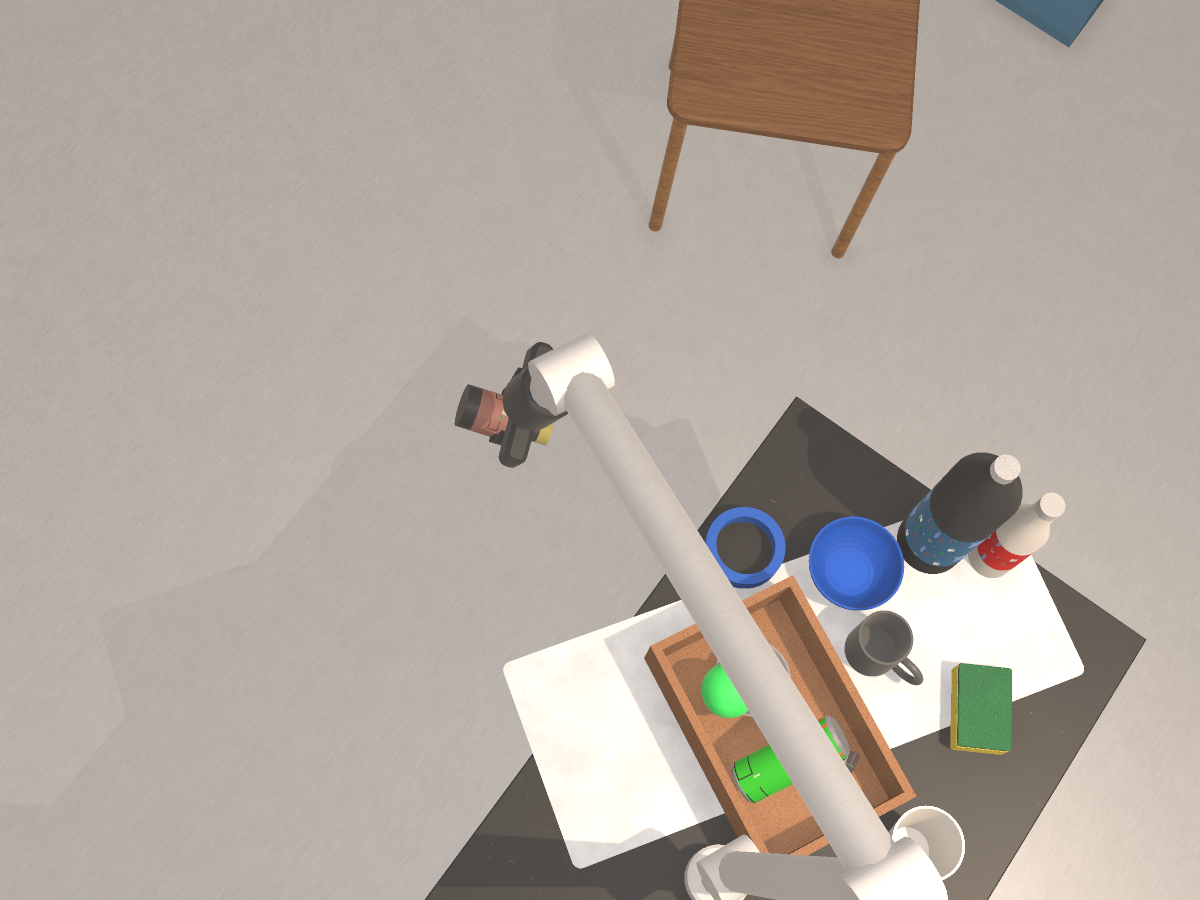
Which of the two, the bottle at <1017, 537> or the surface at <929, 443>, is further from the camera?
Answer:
The surface at <929, 443>
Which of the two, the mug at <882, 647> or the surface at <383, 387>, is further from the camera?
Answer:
The surface at <383, 387>
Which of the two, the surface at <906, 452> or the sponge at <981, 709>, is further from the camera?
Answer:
The surface at <906, 452>
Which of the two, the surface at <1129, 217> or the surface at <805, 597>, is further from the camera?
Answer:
The surface at <1129, 217>
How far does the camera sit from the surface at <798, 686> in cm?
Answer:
Around 196cm
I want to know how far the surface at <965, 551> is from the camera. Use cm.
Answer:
Around 192cm
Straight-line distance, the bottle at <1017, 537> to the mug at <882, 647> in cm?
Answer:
Around 23cm
